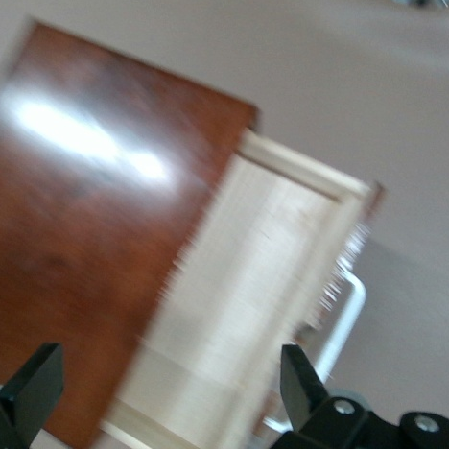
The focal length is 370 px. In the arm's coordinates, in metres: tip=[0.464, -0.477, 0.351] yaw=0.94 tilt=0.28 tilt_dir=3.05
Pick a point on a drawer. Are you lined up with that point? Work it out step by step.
Drawer: at (258, 275)
Going straight down, the gripper lands at: (219, 313)
Gap right in the image: about 0.043 m
Gap up in the image: about 0.039 m
Image right, in the arm's axes = (cos(yaw), sin(yaw)) = (cos(0.94), sin(0.94)) = (0.590, 0.808)
Image up, in the arm's axes = (-sin(yaw), cos(yaw)) = (-0.808, 0.590)
Move = gap right * image right + gap up * image up = 0.043 * (0.590, 0.808) + 0.039 * (-0.808, 0.590) = (-0.006, 0.058) m
Goal = tip + move = (0.464, -0.477) + (-0.006, 0.058) = (0.458, -0.419) m
Distance to move = sqrt((-0.006)^2 + 0.058^2) = 0.058 m
Lined up (within 0.02 m)? 0.058 >= 0.02, so no
